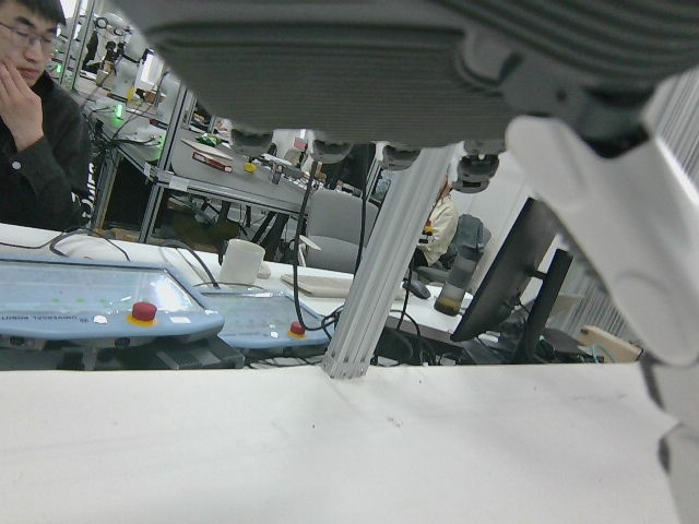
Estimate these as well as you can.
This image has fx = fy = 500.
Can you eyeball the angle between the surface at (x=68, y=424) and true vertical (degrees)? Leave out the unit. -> 90
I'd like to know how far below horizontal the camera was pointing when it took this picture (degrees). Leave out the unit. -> 14
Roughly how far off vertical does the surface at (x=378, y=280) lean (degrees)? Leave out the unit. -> 5
